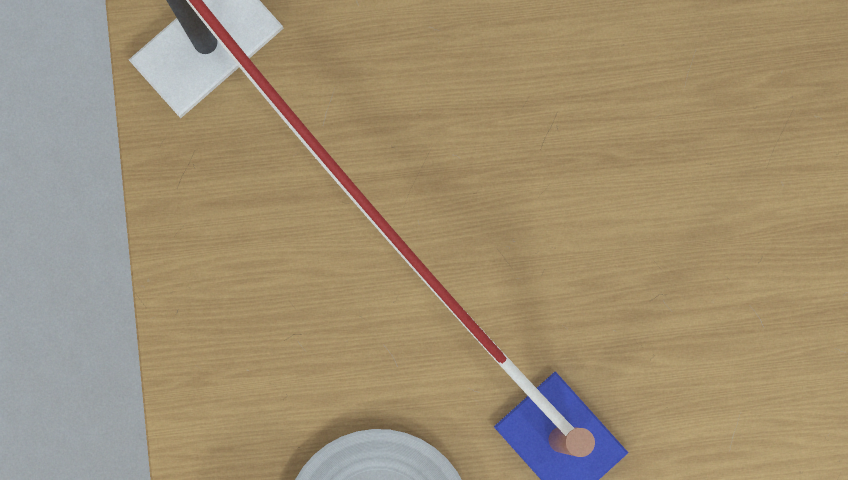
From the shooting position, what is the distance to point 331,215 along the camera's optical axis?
1682 millimetres

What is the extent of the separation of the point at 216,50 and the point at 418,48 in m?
0.182

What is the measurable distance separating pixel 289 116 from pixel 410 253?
0.491 feet

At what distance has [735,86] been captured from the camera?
169.5 centimetres

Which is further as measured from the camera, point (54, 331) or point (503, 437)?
point (54, 331)

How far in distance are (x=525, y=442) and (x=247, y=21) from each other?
1.476 ft

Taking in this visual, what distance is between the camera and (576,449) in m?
1.457

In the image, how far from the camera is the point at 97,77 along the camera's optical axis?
103.63 inches

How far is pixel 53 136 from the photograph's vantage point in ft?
8.609

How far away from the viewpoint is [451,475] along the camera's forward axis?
164.3 cm

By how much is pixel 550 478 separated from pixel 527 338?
126 millimetres

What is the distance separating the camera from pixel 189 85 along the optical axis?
5.505ft

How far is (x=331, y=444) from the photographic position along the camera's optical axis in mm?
1644

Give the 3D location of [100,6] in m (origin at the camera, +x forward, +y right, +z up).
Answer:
(2.642, -0.455, 0.329)

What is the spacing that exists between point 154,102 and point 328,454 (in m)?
0.353

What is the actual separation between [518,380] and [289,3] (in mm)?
433

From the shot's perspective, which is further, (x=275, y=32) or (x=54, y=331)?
(x=54, y=331)

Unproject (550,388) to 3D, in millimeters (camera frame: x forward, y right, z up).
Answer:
(1653, 111, -131)

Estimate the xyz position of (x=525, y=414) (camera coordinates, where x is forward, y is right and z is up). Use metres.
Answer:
(1.651, 0.089, -0.154)

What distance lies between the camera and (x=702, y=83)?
1.695 meters
